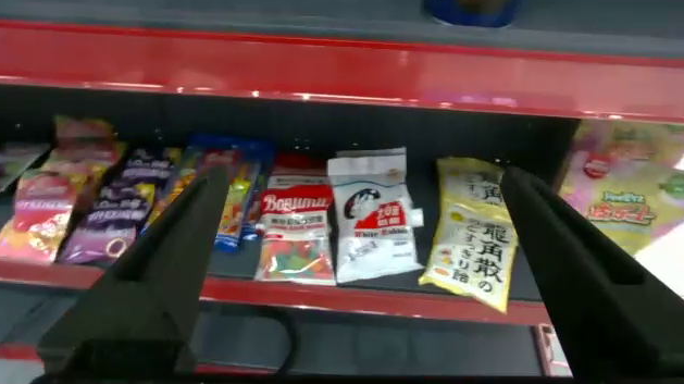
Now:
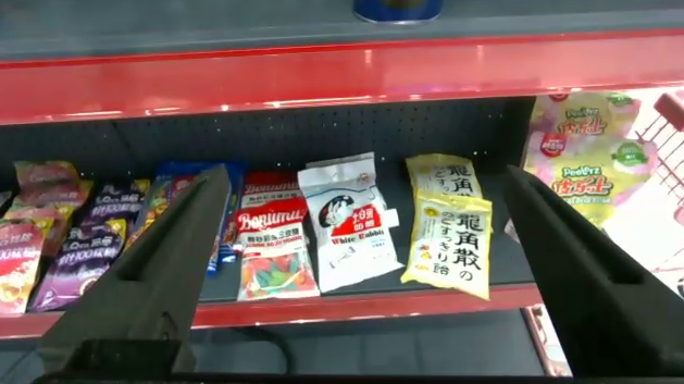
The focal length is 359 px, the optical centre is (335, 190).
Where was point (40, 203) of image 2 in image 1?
[76, 159]
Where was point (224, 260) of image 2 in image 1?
[246, 238]
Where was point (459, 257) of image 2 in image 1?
[480, 266]
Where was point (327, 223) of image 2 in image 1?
[352, 215]
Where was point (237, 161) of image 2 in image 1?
[268, 141]
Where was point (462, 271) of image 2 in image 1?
[482, 281]
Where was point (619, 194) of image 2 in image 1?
[660, 225]
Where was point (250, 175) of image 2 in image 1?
[280, 156]
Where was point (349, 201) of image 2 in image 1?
[376, 196]
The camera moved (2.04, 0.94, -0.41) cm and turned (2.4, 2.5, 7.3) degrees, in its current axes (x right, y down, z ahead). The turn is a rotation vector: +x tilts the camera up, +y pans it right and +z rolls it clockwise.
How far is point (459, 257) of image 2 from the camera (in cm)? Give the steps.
In image 1: (480, 266)
Lens distortion: small
Corrected for the turn = (480, 266) rotated by (-2.4, -2.5, -7.3) degrees = (473, 262)
Disparity in x = 473 - 459 = 14 px
Pixels from centre = 473 - 335 = 138 px
Depth = (focal length * move right - pixels from centre * move ahead) / disparity = (359 * 2.04 - 138 * (-0.41)) / 14 = (732.36 - (-56.58)) / 14 = 788.94 / 14 = 56.4 cm
